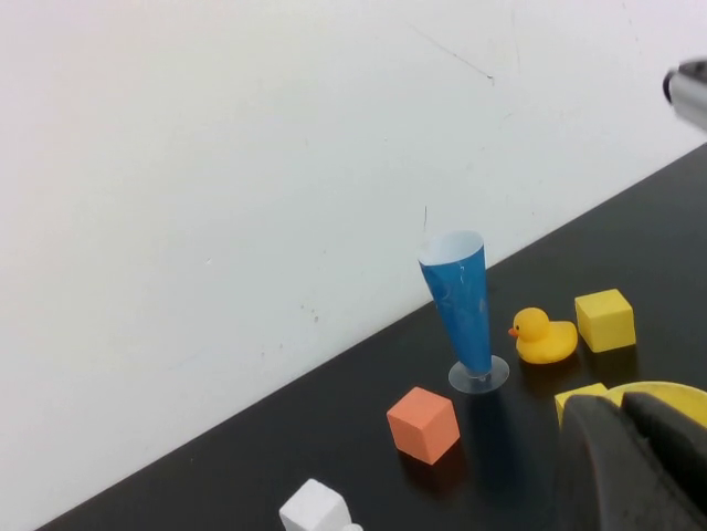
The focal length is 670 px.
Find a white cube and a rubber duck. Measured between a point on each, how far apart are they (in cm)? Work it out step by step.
White cube: at (315, 508), depth ≈ 46.7 cm
Rubber duck: at (546, 342), depth ≈ 57.9 cm
Offset in the image plane ≈ 21.7 cm
Depth offset = 57.9 − 46.7 = 11.2 cm
Straight-line distance = √(offset in the image plane² + depth offset²) = √(21.7² + 11.2²) = 24.4 cm
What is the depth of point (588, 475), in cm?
8.4
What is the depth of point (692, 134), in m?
0.939
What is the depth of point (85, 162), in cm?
52.4
